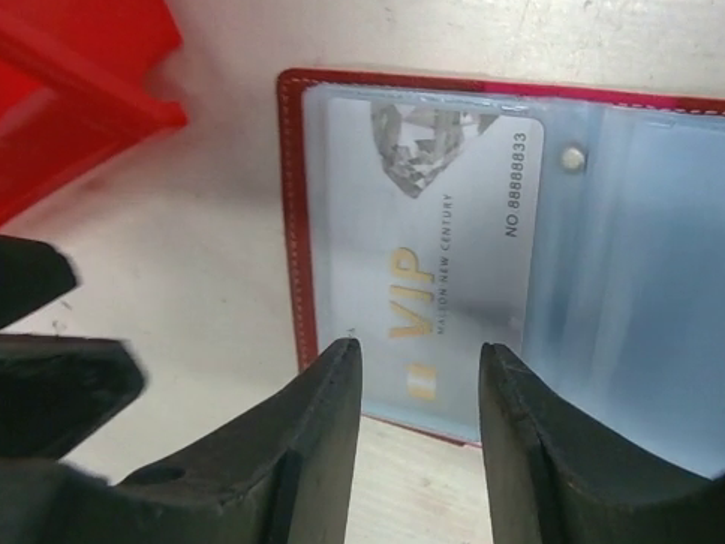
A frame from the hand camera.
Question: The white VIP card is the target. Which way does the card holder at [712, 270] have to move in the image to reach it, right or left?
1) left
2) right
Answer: 1) left

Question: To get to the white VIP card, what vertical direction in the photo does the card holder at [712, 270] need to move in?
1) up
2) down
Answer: 1) up

